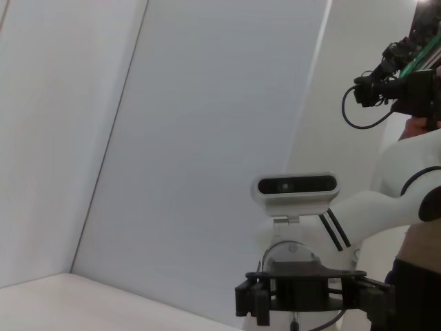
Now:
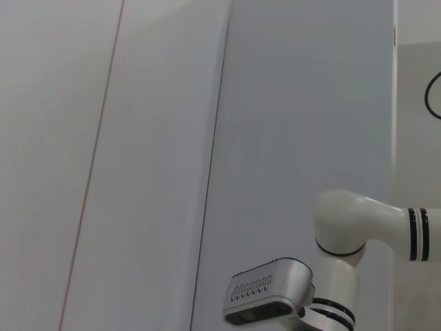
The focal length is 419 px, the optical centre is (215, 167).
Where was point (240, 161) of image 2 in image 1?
[163, 55]
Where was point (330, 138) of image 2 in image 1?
[254, 51]
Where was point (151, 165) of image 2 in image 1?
[68, 38]
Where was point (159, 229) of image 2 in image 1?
[68, 107]
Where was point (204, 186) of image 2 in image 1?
[121, 74]
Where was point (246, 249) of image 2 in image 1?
[154, 144]
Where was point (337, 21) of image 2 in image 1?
out of view
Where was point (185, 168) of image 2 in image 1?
[104, 50]
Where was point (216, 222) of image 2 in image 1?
[129, 113]
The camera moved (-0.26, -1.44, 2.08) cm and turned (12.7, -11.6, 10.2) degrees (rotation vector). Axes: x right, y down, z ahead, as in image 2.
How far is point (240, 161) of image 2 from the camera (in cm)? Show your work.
Match in image 1: (163, 55)
Lens distortion: small
Without the rotation = (163, 55) rotated by (-12.7, 11.6, -10.2) degrees = (238, 154)
Disparity in y = 154 − 161 = -7 px, too small to triangulate
Depth ≈ 91.8 cm
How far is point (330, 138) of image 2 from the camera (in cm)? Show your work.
Match in image 1: (254, 51)
Lens distortion: small
Without the rotation = (254, 51) rotated by (-12.7, 11.6, -10.2) degrees = (326, 132)
Disparity in y = 132 − 138 = -6 px, too small to triangulate
Depth ≈ 86.1 cm
